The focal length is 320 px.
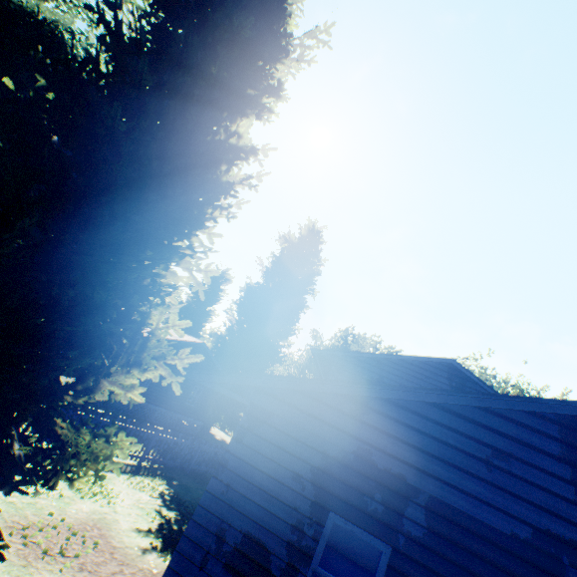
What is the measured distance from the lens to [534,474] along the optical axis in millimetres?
5017

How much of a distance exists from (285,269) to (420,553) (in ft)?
103

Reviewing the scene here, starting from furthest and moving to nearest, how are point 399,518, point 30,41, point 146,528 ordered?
1. point 30,41
2. point 146,528
3. point 399,518

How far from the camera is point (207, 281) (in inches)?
355

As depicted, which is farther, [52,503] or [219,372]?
[52,503]

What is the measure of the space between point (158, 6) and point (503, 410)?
10.8 m

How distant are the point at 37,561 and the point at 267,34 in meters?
13.8

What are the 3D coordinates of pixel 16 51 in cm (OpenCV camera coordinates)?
(-2091, -1826, 2520)

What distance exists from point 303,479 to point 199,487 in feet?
40.5

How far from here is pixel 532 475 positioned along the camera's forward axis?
16.5ft

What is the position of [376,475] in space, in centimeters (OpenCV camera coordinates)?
(149, 317, 537)

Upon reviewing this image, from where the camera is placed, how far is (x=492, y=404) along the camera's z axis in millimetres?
5100

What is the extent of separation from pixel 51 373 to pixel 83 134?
14.2ft

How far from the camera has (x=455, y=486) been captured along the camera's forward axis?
5.12m

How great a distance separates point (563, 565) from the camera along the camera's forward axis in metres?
4.51

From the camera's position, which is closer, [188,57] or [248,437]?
[248,437]

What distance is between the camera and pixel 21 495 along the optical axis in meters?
8.32

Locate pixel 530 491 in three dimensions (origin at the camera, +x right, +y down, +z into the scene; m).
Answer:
(3.84, 3.22, 4.93)

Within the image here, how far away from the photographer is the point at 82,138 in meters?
6.02

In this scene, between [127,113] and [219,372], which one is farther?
[127,113]

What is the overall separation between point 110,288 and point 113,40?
19.0 feet

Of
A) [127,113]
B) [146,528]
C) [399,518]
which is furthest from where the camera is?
[146,528]

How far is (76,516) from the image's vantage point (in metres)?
8.57
